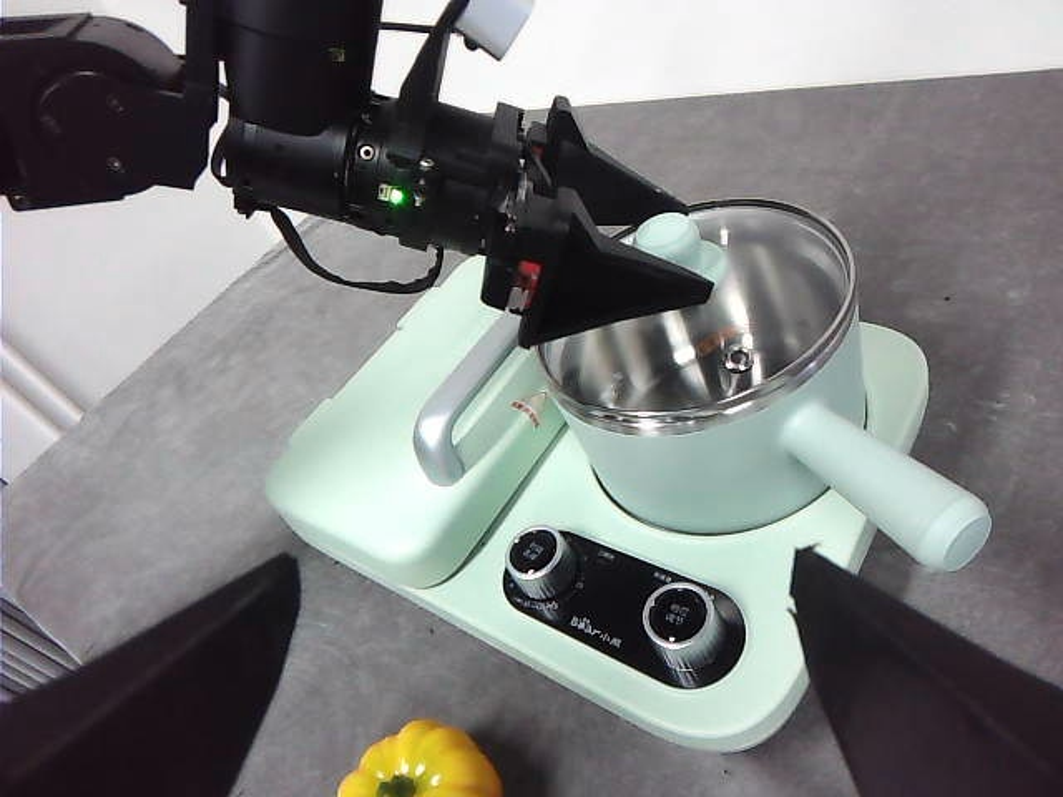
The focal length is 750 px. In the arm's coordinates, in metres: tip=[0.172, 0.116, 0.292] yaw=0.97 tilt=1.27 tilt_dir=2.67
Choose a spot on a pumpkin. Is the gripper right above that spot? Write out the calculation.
Pumpkin: pixel (419, 767)
Spot straight below the gripper: below the image
Error right in the image ~ -0.154 m
Error up in the image ~ 0.083 m
Image right, in the arm's axes = (cos(yaw), sin(yaw)) = (cos(0.97), sin(0.97)) = (0.565, 0.825)
Image up, in the arm's axes = (-sin(yaw), cos(yaw)) = (-0.825, 0.565)
Move = error right * image right + error up * image up = -0.154 * (0.565, 0.825) + 0.083 * (-0.825, 0.565) = (-0.155, -0.080) m
Goal = tip + move = (0.172, 0.116) + (-0.155, -0.080) = (0.017, 0.036) m
Distance to move = sqrt((-0.155)**2 + (-0.080)**2) = 0.174 m
Lined up (within 0.02 m)? 0.174 >= 0.02, so no
